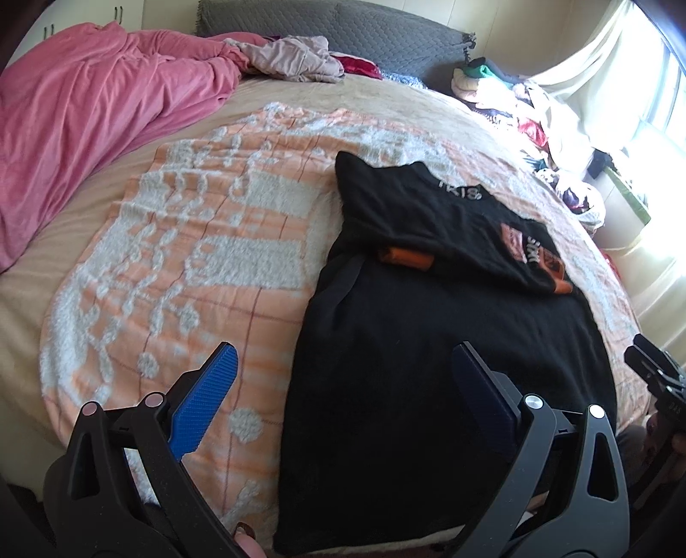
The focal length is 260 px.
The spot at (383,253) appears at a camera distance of 9.4 in.
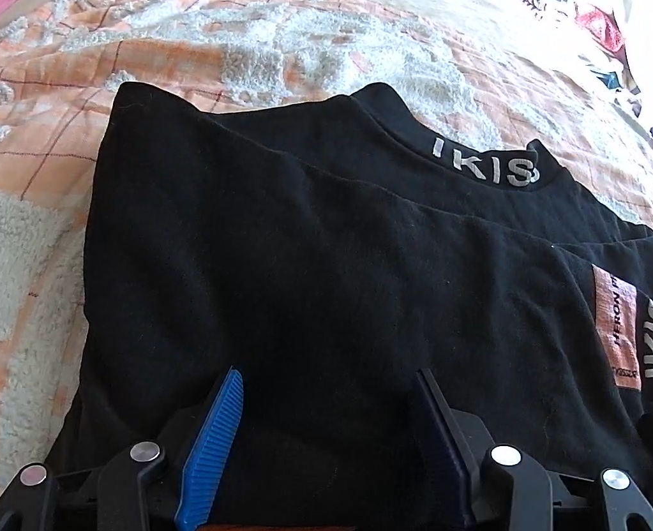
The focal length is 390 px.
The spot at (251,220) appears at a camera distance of 5.3 in.
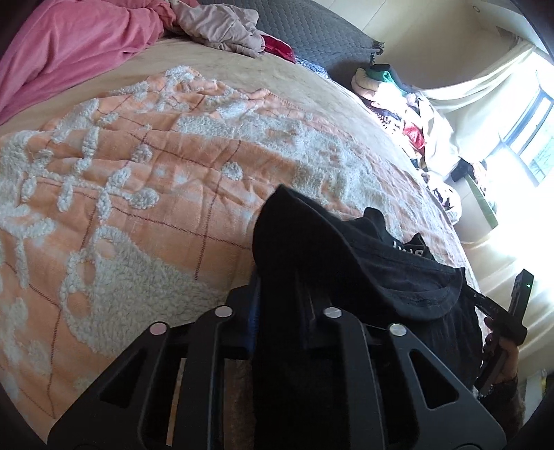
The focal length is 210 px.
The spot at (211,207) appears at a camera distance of 5.9 in.
